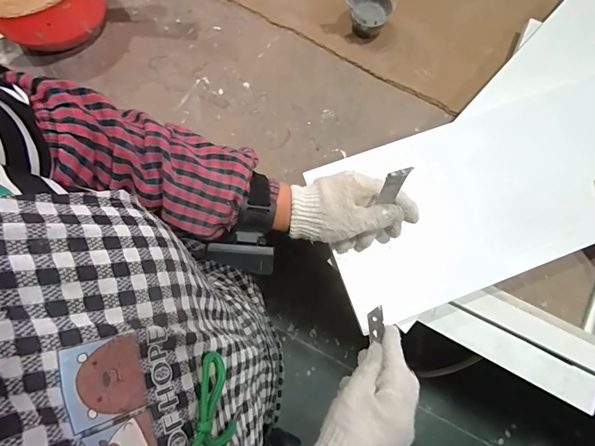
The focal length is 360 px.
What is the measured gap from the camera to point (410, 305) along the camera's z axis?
402 millimetres

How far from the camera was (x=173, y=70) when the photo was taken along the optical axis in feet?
1.678

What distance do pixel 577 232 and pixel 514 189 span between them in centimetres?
8.7

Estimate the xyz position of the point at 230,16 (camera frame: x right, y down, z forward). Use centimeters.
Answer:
(-10.0, -31.2, 52.7)

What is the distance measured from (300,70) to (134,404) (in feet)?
1.513

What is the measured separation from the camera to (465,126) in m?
0.439

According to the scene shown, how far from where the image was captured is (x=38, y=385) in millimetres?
155

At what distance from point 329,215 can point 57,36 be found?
436 millimetres

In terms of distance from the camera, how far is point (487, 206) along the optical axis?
0.432 metres

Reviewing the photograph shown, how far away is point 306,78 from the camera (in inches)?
19.96

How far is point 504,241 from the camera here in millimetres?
422

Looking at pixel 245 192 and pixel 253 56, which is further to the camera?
pixel 253 56

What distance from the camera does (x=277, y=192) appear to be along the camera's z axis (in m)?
0.357

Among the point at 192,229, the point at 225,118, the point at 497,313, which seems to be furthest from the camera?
the point at 225,118

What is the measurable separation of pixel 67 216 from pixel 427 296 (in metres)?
0.356

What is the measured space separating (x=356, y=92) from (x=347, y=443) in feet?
1.409

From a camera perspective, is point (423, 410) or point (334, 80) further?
point (423, 410)

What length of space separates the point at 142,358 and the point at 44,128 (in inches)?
6.88

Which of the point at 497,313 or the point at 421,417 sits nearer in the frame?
the point at 497,313

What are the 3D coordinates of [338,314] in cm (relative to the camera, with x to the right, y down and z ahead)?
(14.5, 31.6, 124.5)

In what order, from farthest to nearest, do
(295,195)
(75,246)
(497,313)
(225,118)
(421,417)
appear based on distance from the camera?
(421,417), (225,118), (497,313), (295,195), (75,246)

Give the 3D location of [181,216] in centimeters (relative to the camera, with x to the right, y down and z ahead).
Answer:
(-10.0, -0.6, 31.2)

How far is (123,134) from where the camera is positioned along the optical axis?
27.7 cm
